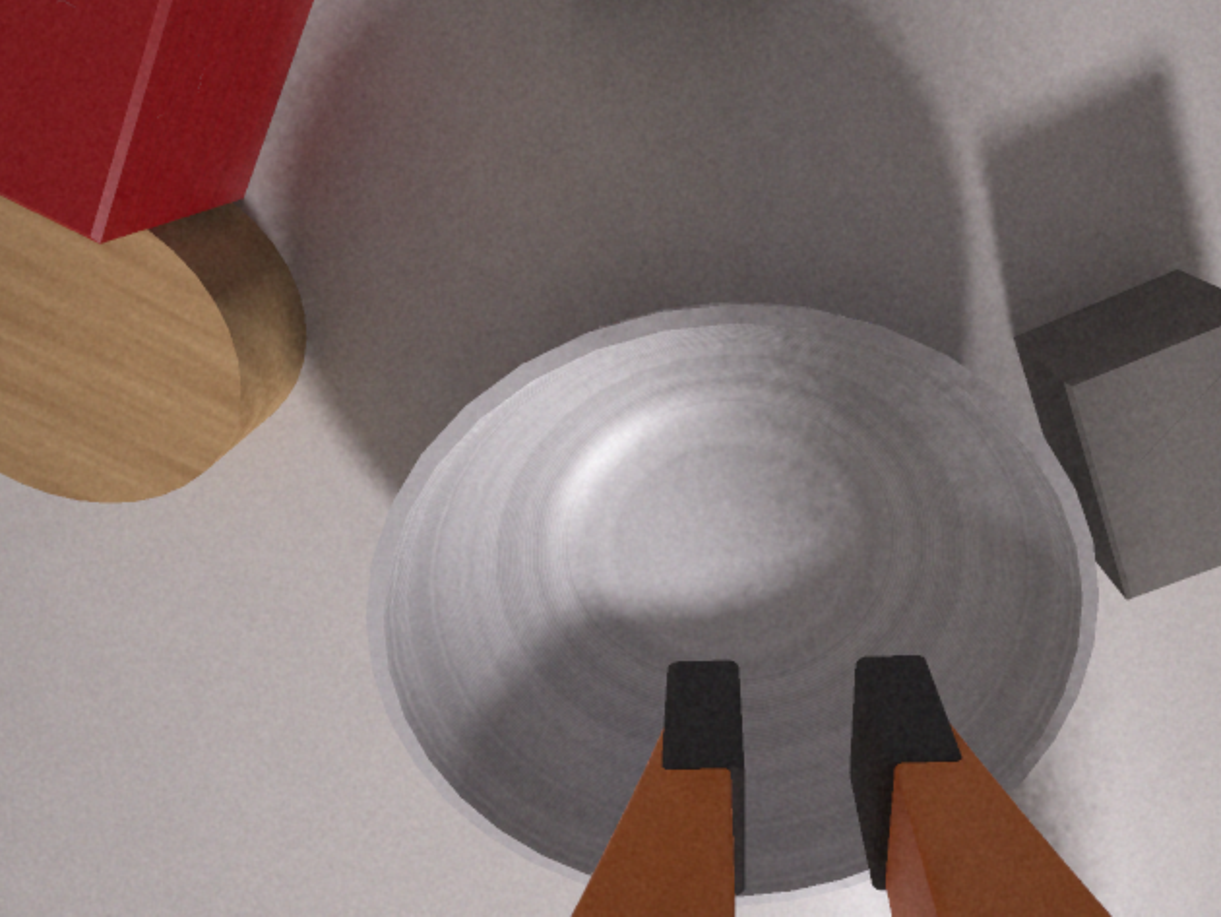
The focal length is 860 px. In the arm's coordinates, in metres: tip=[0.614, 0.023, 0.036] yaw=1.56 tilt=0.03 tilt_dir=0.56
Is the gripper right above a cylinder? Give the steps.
Cylinder: at (99, 344)
Spot straight below the gripper: (757, 469)
Gap right in the image ≈ -0.111 m
Gap up in the image ≈ 0.038 m
Image right, in the arm's axes = (cos(yaw), sin(yaw)) = (cos(1.56), sin(1.56)) = (0.011, 1.000)
Image up, in the arm's axes = (-sin(yaw), cos(yaw)) = (-1.000, 0.011)
Move = gap right × image right + gap up × image up = -0.111 × (0.011, 1.000) + 0.038 × (-1.000, 0.011) = (-0.039, -0.111) m
Target = tip + move = (0.614, 0.023) + (-0.039, -0.111) = (0.575, -0.088) m
Length of the move = √((-0.039)² + (-0.111)²) = 0.118 m
Lined up (within 0.02 m)? 0.118 ≥ 0.02, so no
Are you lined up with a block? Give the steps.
Block: at (1163, 429)
Spot straight below the gripper: (757, 469)
Gap right in the image ≈ 0.073 m
Gap up in the image ≈ 0.018 m
Image right, in the arm's axes = (cos(yaw), sin(yaw)) = (cos(1.56), sin(1.56)) = (0.011, 1.000)
Image up, in the arm's axes = (-sin(yaw), cos(yaw)) = (-1.000, 0.011)
Move = gap right × image right + gap up × image up = 0.073 × (0.011, 1.000) + 0.018 × (-1.000, 0.011) = (-0.017, 0.073) m
Target = tip + move = (0.614, 0.023) + (-0.017, 0.073) = (0.597, 0.096) m
Length of the move = √((-0.017)² + 0.073²) = 0.075 m
Lined up (within 0.02 m)? 0.075 ≥ 0.02, so no
